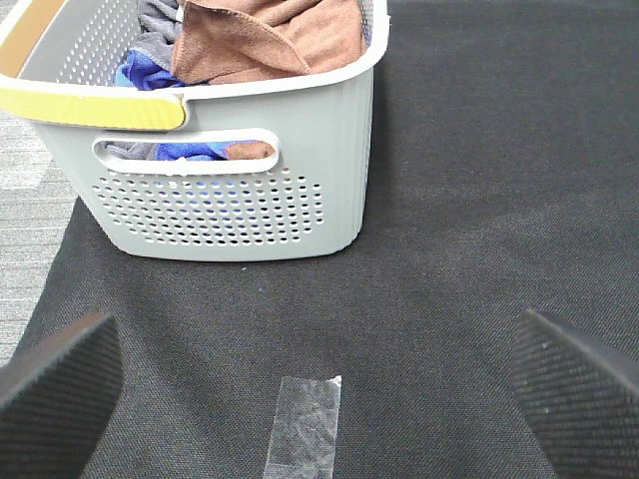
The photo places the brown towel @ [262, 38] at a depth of 45.0 centimetres.
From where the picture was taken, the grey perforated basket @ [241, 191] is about 35.6 centimetres away.
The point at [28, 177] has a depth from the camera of 162.5 centimetres.
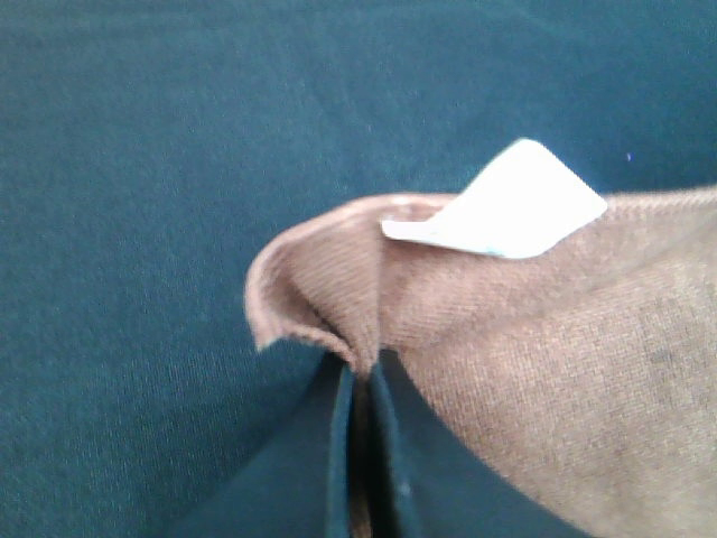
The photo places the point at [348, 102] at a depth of 34.7 centimetres.
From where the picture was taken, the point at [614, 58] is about 38.3 centimetres away.
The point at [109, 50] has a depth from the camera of 36.4 centimetres.
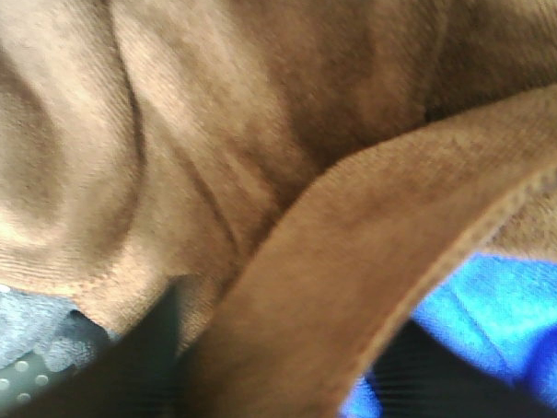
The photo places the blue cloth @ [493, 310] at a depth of 15.0 centimetres.
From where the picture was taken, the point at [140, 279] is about 15.4 centimetres away.
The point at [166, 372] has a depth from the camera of 9.4 centimetres.
